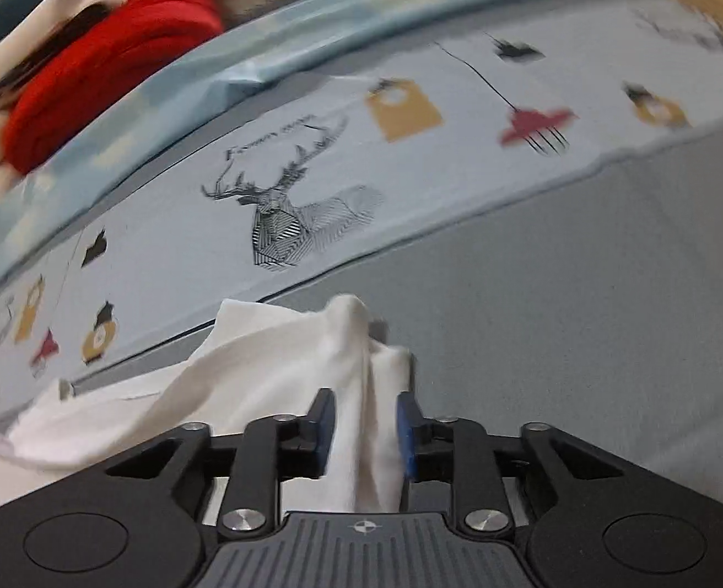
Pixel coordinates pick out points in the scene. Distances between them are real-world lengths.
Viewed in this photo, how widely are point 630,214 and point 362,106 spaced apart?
297 mm

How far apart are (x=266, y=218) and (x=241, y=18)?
3.169 ft

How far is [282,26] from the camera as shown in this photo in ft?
2.024

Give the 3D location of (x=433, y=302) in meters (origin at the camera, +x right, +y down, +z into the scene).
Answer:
(0.045, 0.005, 0.253)

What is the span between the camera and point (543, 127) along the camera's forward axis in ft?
1.011

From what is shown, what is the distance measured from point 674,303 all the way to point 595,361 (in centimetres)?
6.6

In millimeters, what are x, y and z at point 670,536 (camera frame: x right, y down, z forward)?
(49, 38, 42)

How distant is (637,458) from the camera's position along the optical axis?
0.523 ft

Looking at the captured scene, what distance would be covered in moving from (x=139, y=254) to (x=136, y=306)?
8.3 centimetres

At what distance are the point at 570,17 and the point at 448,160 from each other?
354 mm

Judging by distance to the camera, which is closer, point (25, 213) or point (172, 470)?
point (172, 470)

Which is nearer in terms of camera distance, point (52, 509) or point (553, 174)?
point (52, 509)

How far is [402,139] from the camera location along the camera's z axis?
357 mm

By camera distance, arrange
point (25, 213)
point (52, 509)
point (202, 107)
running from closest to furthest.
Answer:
1. point (52, 509)
2. point (202, 107)
3. point (25, 213)

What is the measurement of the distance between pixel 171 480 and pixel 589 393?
19.9cm

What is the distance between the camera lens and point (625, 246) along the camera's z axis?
224mm

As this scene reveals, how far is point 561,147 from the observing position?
288mm

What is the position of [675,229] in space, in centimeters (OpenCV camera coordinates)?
(21.0, -4.5, 21.5)

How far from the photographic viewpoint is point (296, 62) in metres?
0.534

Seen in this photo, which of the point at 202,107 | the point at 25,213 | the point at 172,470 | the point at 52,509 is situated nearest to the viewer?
the point at 52,509

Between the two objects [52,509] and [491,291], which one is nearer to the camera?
[52,509]

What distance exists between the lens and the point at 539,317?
0.727ft

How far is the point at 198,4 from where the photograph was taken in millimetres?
680
